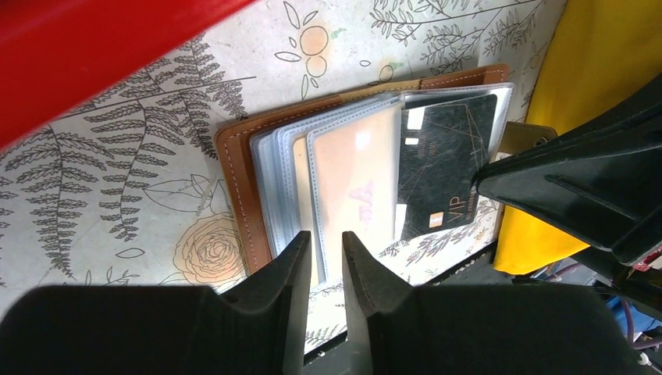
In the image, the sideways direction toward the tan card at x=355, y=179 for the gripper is right.
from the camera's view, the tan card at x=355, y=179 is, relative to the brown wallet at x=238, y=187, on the right.
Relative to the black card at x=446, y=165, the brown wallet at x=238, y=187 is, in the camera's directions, 3.9 inches to the left, 0.5 inches down and 1.8 inches back.
